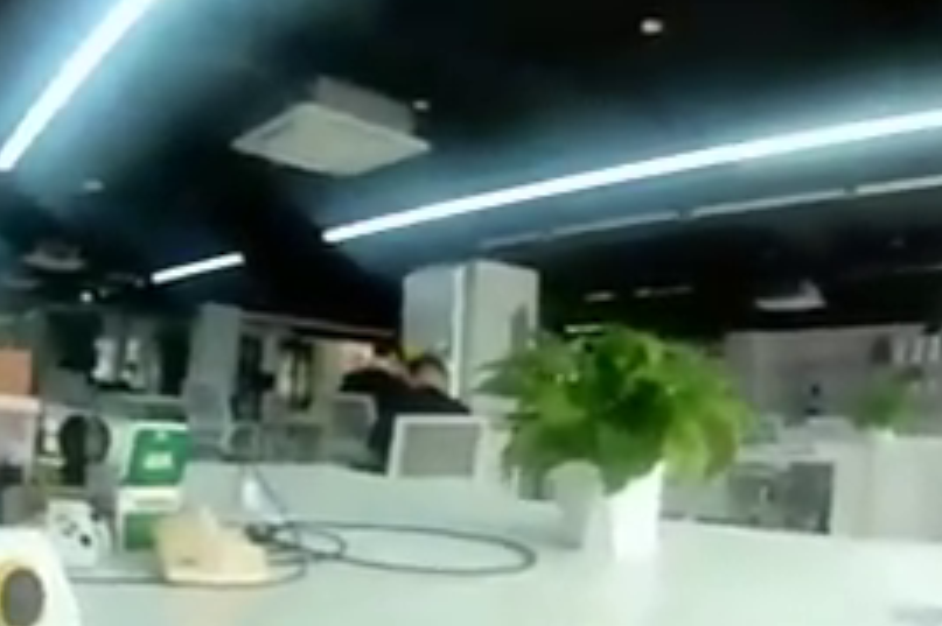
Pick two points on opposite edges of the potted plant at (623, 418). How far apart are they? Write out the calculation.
True span ≈ 27.3 cm
Endpoints: (546, 482), (703, 354)
Apparent span = √((703 - 546)² + (482 - 354)²) = 203 px
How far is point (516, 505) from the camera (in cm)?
139.2
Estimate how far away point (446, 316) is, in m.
5.782
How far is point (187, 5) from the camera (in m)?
3.085
